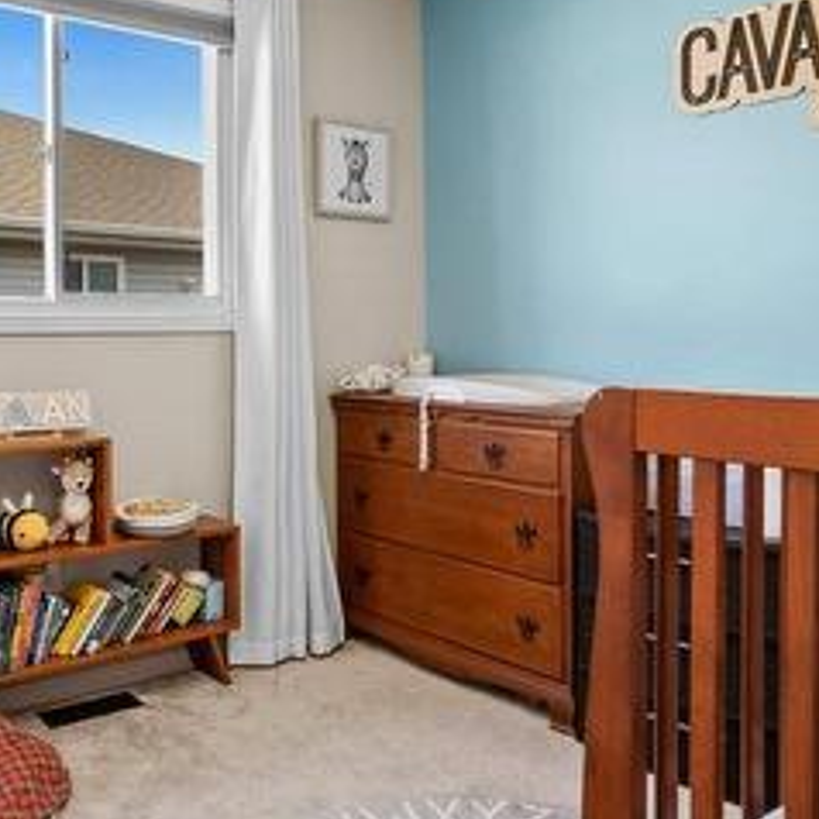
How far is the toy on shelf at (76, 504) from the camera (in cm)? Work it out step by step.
Endpoints: (73, 455), (73, 543)
Actual size ≈ 24.9 cm
Size in the image = 543 − 455 = 88 px
Focal length ≈ 920 px
Distance from the camera = focal length × actual size ÷ size in the image = 920 × 24.9 ÷ 88 = 260.3 cm
